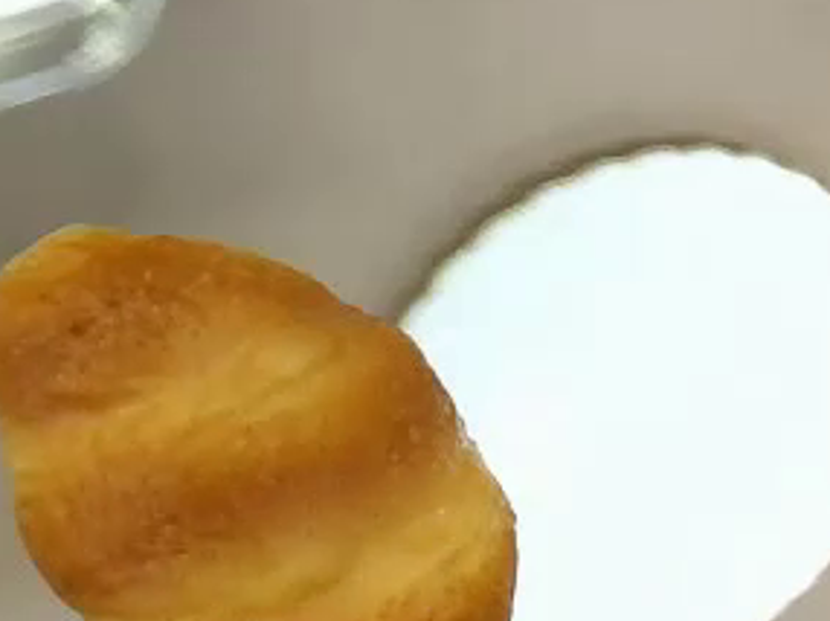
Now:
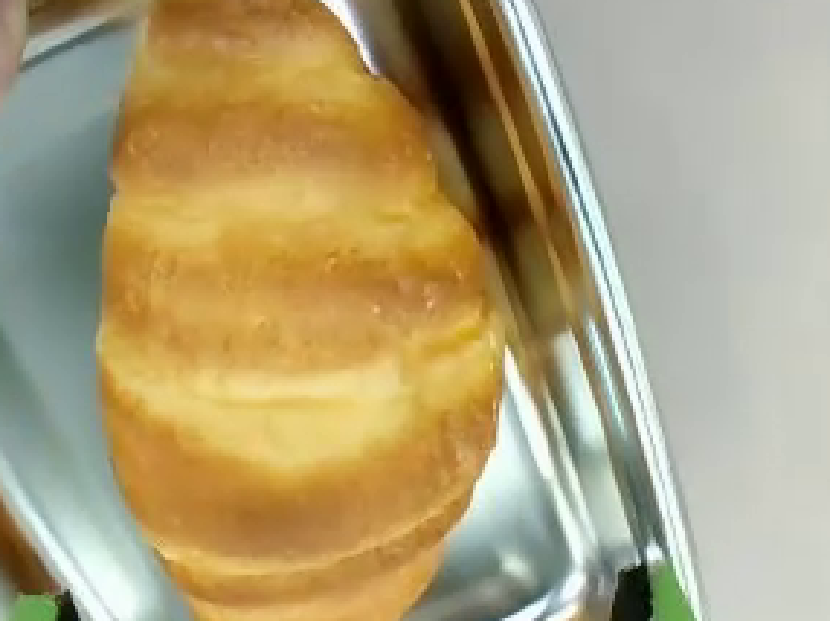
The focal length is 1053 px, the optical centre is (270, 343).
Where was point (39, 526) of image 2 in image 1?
out of view
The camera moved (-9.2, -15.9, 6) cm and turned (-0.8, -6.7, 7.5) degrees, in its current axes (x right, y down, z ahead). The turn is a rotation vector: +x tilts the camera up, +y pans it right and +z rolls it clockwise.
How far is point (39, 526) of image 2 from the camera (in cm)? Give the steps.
Same point in image 1: out of view, so can't triangulate
Depth by eye ≈ 20.6 cm
